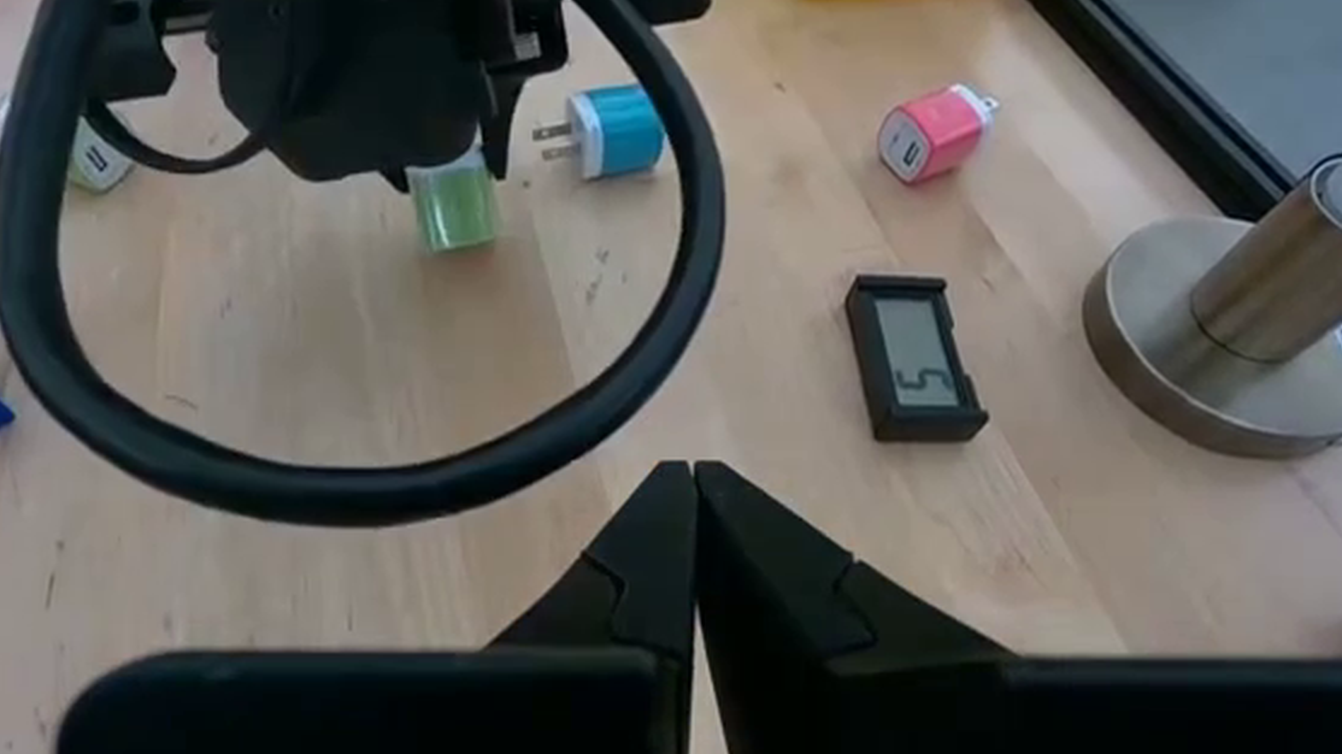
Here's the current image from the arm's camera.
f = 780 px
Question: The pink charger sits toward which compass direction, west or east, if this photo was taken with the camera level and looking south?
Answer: West.

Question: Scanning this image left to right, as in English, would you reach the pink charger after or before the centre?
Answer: After.

